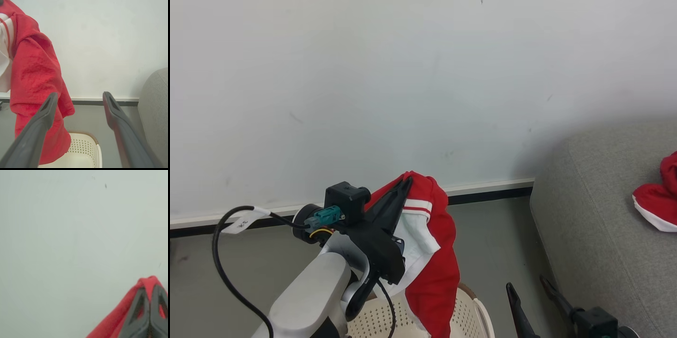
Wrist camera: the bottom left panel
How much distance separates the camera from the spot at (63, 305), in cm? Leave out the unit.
58.8
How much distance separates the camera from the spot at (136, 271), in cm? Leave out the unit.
64.9
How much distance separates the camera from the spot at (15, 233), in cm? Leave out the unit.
49.9
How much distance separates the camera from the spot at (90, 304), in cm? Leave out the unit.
61.8
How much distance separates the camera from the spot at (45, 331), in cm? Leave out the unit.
59.0
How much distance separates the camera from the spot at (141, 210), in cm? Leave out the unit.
59.3
